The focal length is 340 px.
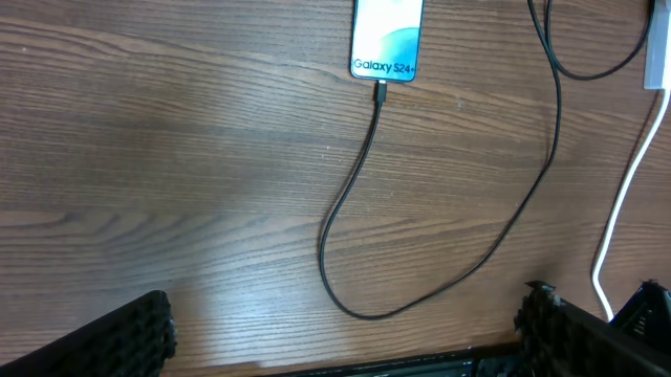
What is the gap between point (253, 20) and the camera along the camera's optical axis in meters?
0.321

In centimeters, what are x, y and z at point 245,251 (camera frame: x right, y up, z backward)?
(-9.9, -6.9, -37.3)

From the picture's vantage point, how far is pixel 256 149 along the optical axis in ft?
1.150

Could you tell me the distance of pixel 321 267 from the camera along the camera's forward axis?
0.403 metres

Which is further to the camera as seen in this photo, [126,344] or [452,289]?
[452,289]

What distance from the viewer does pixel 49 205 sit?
12.12 inches

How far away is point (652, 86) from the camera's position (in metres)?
0.483

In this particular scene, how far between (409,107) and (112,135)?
303 millimetres

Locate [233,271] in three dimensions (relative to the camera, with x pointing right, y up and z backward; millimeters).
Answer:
(-113, -91, -375)

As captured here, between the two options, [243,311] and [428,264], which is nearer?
[243,311]

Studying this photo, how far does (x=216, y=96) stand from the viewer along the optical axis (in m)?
0.328

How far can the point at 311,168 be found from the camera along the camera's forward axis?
0.373m

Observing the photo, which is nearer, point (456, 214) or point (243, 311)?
point (243, 311)

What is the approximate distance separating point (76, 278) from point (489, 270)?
50.0 cm

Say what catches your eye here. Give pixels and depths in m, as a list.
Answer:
- pale sheen (241,304): 0.387 m

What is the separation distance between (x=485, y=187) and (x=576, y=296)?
0.291 m

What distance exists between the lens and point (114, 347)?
0.225ft

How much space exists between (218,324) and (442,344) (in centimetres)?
31.8
